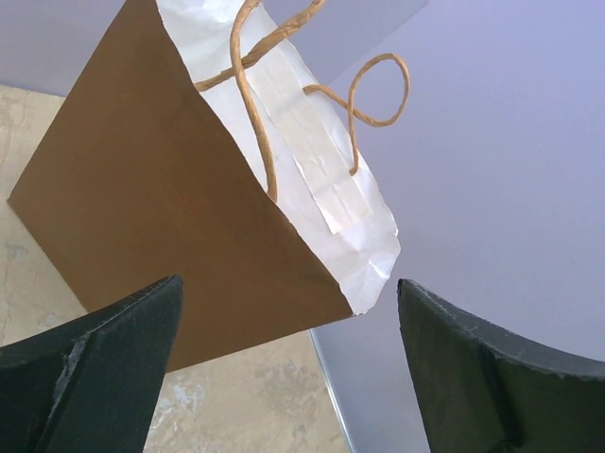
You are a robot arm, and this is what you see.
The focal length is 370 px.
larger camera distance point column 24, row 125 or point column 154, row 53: point column 24, row 125
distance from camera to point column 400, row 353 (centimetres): 53.6
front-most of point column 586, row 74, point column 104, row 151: point column 104, row 151
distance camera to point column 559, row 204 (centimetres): 41.6
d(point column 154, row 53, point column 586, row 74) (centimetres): 44.1
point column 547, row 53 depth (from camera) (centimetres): 41.6
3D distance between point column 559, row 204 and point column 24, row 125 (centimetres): 58.4
